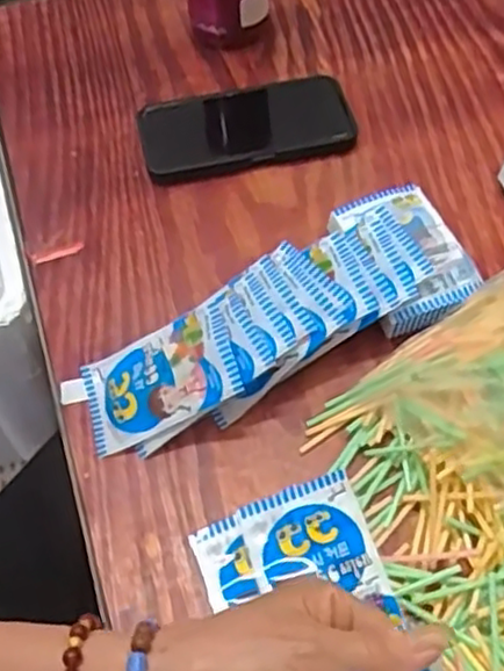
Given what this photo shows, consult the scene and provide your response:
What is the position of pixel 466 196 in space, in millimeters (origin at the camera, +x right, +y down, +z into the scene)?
(164, -106, 587)

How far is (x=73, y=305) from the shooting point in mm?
547

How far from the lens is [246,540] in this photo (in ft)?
1.397

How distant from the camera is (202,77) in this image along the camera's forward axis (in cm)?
68.3

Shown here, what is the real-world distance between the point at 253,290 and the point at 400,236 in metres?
0.111

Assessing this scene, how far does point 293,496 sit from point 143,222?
0.261 metres

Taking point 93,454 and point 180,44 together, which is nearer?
point 93,454

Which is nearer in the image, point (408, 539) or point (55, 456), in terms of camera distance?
point (408, 539)

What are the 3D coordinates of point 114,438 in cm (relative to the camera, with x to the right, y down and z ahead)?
(-8.6, 6.5, 47.9)

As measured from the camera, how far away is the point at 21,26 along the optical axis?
716mm

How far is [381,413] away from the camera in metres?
0.473

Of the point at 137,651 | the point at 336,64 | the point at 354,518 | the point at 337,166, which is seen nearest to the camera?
the point at 137,651

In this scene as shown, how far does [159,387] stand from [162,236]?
14.9 centimetres

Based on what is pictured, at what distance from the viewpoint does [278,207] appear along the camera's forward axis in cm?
59.4

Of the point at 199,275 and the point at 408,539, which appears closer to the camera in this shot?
the point at 408,539

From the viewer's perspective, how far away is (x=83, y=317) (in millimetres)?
537

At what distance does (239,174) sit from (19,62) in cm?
24.3

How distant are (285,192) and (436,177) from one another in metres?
0.118

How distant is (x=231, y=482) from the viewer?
0.466 meters

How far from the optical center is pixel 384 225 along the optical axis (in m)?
0.527

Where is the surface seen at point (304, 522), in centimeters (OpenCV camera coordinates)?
(2.9, 10.4, 42.2)

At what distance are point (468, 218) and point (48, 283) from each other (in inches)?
12.36

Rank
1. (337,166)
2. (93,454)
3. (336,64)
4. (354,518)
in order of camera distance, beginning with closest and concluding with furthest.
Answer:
(354,518) → (93,454) → (337,166) → (336,64)
